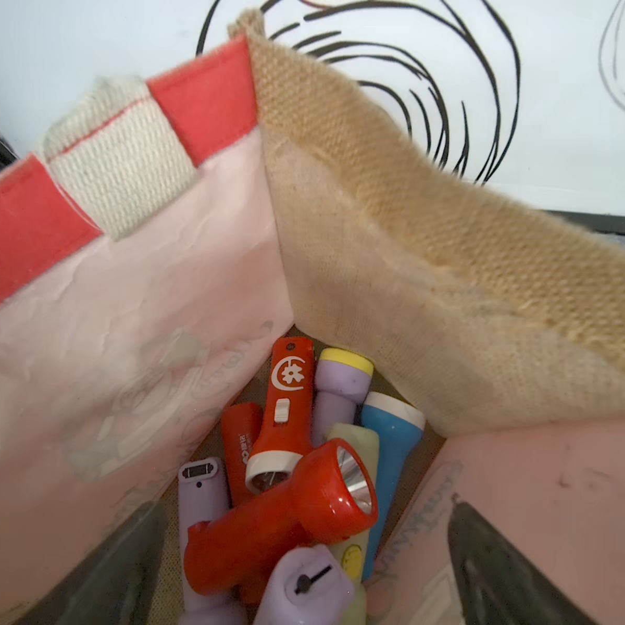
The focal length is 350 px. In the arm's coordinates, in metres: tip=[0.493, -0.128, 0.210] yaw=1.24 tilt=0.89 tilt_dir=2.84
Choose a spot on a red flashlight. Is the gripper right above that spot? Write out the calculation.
Red flashlight: at (321, 506)
Where the gripper would land: (311, 500)
Offset right in the picture: about 0.005 m
Offset up in the picture: about -0.002 m
Picture right, in the arm's axes = (cos(yaw), sin(yaw)) = (cos(1.24), sin(1.24)) = (0.325, 0.946)
Picture up, in the arm's axes = (-sin(yaw), cos(yaw)) = (-0.946, 0.325)
Move = offset right * picture right + offset up * picture up = 0.005 * (0.325, 0.946) + (-0.002) * (-0.946, 0.325) = (0.004, 0.004) m
Target = tip + move = (0.493, -0.128) + (0.004, 0.004) = (0.497, -0.124) m
Distance to move = sqrt(0.004^2 + 0.004^2) = 0.006 m
Lined up (within 0.02 m)? 0.006 < 0.02, so yes
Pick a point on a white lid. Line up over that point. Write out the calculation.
White lid: at (377, 400)
Where the gripper would land: (311, 500)
Offset right in the picture: about 0.048 m
Offset up in the picture: about 0.061 m
Picture right, in the arm's axes = (cos(yaw), sin(yaw)) = (cos(1.24), sin(1.24)) = (0.325, 0.946)
Picture up, in the arm's axes = (-sin(yaw), cos(yaw)) = (-0.946, 0.325)
Move = offset right * picture right + offset up * picture up = 0.048 * (0.325, 0.946) + 0.061 * (-0.946, 0.325) = (-0.042, 0.065) m
Target = tip + move = (0.493, -0.128) + (-0.042, 0.065) = (0.451, -0.063) m
Distance to move = sqrt((-0.042)^2 + 0.065^2) = 0.077 m
Lined up to begin with (within 0.02 m)? 0.077 >= 0.02, so no
